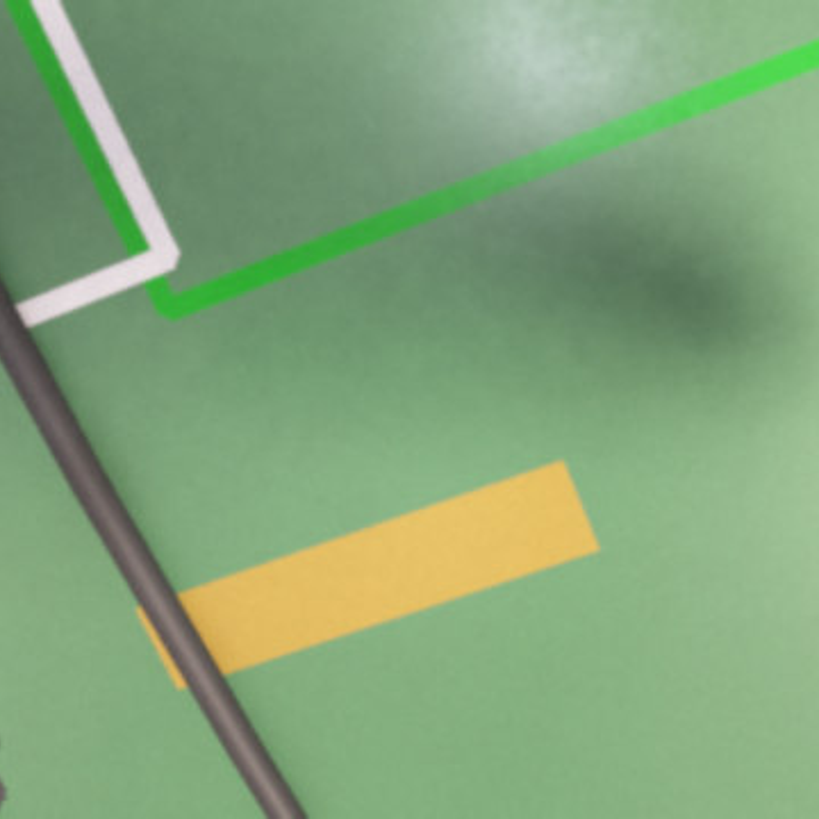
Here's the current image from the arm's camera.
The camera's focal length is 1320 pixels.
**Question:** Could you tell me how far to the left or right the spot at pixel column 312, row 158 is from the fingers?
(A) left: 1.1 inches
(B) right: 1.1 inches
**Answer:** (A) left: 1.1 inches

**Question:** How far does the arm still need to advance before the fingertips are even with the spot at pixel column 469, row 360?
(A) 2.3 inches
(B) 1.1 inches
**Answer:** (A) 2.3 inches

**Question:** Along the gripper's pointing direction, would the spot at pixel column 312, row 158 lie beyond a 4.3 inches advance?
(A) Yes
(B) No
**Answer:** (B) No

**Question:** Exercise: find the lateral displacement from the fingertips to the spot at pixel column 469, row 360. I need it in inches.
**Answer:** left: 0.3 inches

